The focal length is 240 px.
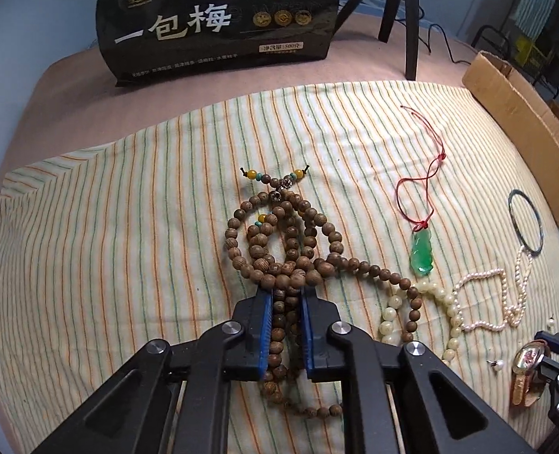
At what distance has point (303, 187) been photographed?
149mm

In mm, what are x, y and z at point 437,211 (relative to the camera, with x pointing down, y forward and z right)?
(-10, 146, 111)

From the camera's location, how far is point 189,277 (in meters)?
0.12

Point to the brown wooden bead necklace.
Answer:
[284, 242]

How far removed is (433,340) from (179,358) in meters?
0.14

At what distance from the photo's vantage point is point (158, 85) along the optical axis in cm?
19.0

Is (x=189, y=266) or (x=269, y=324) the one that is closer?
(x=269, y=324)

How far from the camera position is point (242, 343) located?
0.247ft

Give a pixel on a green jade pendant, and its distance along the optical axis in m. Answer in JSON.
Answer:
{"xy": [422, 252], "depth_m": 0.132}

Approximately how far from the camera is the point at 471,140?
18.2 centimetres

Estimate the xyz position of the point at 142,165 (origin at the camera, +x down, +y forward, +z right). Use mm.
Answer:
(-42, 148, -96)

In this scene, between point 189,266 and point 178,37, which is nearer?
point 189,266

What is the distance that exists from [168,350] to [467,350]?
16.9 centimetres

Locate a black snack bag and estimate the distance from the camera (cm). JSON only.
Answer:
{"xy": [220, 25], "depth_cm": 16.0}

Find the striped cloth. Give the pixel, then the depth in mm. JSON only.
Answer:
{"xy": [125, 246], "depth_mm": 126}

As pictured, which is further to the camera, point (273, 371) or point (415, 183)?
point (415, 183)

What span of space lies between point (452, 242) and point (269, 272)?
0.13 m

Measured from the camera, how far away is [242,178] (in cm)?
14.8

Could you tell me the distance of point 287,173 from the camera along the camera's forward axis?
152 mm

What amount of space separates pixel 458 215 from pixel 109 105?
12.85 inches

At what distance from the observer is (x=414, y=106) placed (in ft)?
0.63
